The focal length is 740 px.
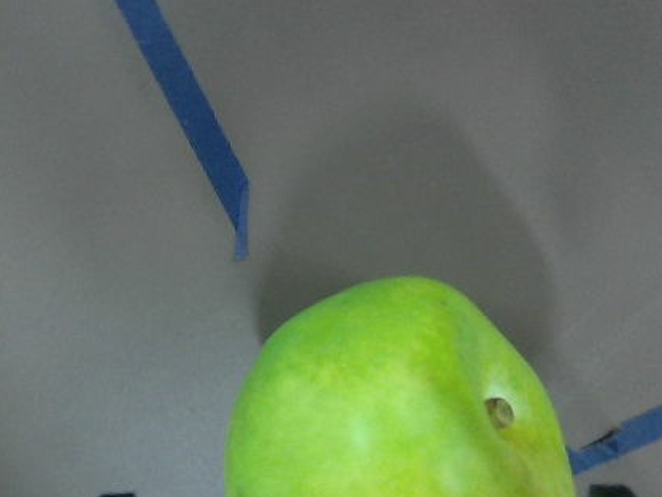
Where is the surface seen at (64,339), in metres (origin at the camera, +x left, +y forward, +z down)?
(0.079, 0.215, 0.027)

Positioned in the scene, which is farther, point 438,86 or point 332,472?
point 438,86

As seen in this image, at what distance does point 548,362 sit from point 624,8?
99mm

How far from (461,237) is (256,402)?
0.249 feet

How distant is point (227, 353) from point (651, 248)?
0.404 ft

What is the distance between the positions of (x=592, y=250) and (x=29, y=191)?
15.9 centimetres

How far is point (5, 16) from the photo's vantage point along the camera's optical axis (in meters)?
0.20

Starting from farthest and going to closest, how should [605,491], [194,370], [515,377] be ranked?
[194,370]
[515,377]
[605,491]

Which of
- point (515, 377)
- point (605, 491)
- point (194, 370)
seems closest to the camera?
point (605, 491)

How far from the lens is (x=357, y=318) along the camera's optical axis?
17.1cm

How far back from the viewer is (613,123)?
20.1 cm

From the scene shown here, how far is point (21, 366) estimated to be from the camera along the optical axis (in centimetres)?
21.7

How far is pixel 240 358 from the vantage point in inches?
8.50

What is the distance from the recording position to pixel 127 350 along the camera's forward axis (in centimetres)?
21.6

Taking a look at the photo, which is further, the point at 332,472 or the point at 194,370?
the point at 194,370

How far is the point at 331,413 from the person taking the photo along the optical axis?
0.523ft

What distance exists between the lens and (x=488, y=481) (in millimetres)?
159

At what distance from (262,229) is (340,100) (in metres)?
0.04

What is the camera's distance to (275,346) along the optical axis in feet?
0.59

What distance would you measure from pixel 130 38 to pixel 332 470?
0.406 feet

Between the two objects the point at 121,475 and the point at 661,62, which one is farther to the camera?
the point at 121,475

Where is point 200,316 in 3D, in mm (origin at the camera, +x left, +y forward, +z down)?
(38, 213, 20)

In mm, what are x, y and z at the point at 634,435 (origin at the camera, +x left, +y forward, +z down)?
(-89, 220, 55)
